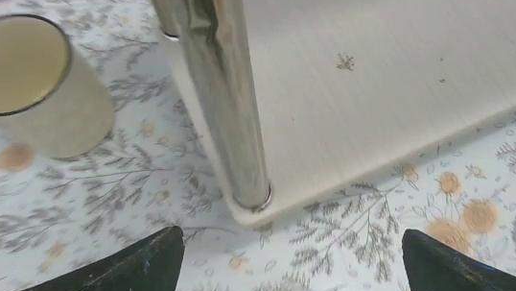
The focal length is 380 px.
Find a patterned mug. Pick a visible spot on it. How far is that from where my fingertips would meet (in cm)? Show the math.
Where the fingertips would meet: at (292, 237), depth ≈ 14.9 cm
Patterned mug: at (55, 106), depth ≈ 27.4 cm
Ahead = object depth − fingertip depth = 27.4 − 14.9 = 12.5 cm
Right of the fingertips ≈ -17.6 cm
Down from the fingertips ≈ -8.1 cm
Total distance = √(ahead² + right² + down²) = √(12.5² + (-17.6)² + (-8.1)²) = 23.1 cm
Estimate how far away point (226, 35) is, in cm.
12.5
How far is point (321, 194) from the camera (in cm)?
26.9
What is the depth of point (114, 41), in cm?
38.2
